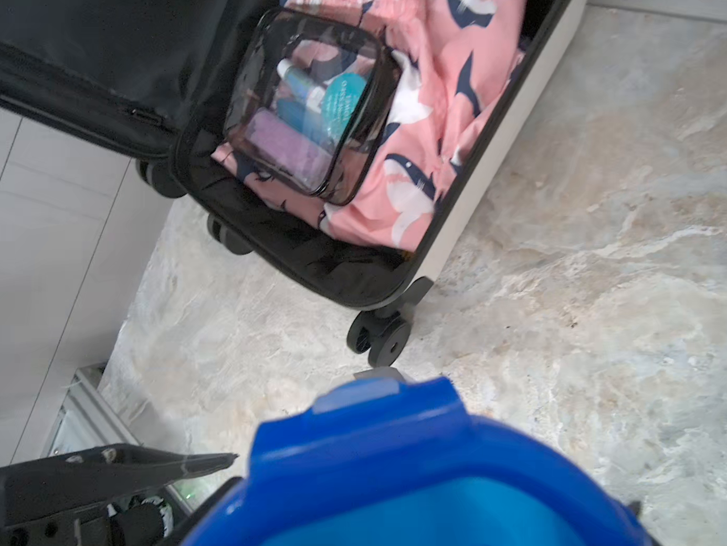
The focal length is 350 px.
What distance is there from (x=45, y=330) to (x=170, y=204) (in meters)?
0.27

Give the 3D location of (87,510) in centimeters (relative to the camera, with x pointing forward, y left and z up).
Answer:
(17.4, 12.8, -10.4)

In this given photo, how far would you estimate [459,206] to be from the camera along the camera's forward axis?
0.940 ft

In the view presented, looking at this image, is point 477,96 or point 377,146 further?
point 377,146

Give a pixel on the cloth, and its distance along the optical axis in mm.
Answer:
(448, 93), 317 mm

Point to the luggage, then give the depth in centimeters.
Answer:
(77, 27), 40.5 centimeters

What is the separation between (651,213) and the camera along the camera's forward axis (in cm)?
28.9

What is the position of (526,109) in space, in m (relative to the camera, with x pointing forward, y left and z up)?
(0.315, -0.149, 0.138)

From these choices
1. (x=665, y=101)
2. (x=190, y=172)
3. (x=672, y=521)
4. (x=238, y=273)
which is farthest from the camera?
(x=238, y=273)

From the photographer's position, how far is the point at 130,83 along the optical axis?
0.44 metres

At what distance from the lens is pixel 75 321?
2.133 ft

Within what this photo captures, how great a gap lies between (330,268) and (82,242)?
0.49 meters

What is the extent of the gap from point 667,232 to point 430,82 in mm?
239

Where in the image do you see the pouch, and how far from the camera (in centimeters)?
(306, 109), 38.4 centimeters

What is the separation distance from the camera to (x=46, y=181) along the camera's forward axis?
56.2 centimetres

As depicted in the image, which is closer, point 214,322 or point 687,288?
point 687,288

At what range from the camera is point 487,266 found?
353mm

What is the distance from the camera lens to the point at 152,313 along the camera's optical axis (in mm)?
602

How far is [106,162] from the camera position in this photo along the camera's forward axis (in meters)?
0.61

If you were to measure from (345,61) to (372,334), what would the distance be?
0.828ft
